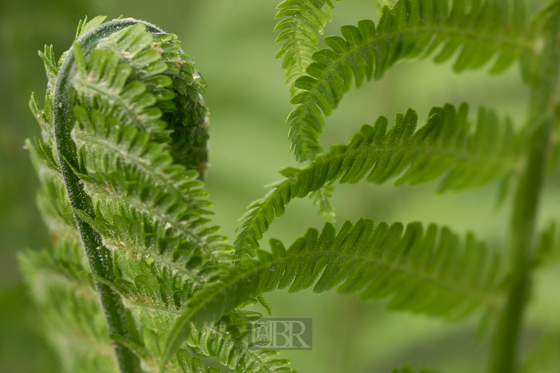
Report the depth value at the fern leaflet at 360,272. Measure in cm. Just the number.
17.5
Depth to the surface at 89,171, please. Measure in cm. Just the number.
14.9
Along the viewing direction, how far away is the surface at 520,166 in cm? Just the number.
20.7
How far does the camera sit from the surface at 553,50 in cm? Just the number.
19.9
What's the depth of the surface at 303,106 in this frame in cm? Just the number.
15.9
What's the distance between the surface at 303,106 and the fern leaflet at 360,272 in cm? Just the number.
4.3
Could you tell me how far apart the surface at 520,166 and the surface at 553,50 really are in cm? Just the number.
3.3
